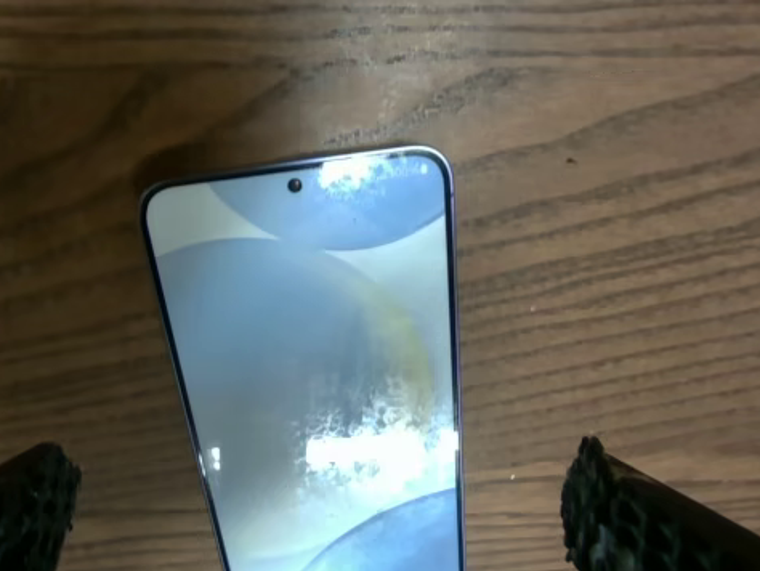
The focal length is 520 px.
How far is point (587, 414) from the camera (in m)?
0.165
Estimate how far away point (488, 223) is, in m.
0.141
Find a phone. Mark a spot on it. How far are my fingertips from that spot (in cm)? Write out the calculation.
Where the fingertips would meet: pixel (321, 474), depth ≈ 9.5 cm
Phone: pixel (302, 246), depth ≈ 12.9 cm
Ahead = object depth - fingertip depth = 12.9 - 9.5 = 3.4 cm
Right of the fingertips ≈ -0.5 cm
Down from the fingertips ≈ -4.5 cm
Total distance = sqrt(ahead^2 + right^2 + down^2) = sqrt(3.4^2 + (-0.5)^2 + (-4.5)^2) = 5.7 cm
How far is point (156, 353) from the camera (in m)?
0.144
